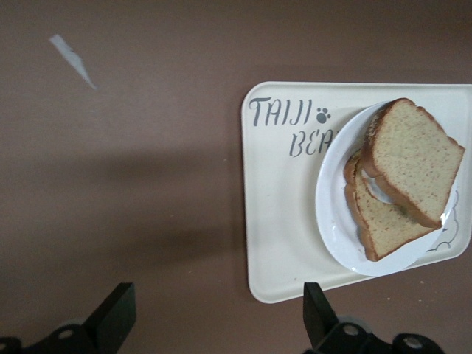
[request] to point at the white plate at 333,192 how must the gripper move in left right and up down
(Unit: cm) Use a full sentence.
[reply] In the wrist camera view, aligning the jaws with the white plate at 333,192 takes a move of 13 cm right and 3 cm up.
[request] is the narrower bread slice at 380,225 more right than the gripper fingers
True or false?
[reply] True
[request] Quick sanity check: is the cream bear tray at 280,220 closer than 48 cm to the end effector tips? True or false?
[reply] True
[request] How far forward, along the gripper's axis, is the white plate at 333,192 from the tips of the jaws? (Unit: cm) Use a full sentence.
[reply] Along where the gripper points, the separation between its tips and the white plate at 333,192 is 21 cm.
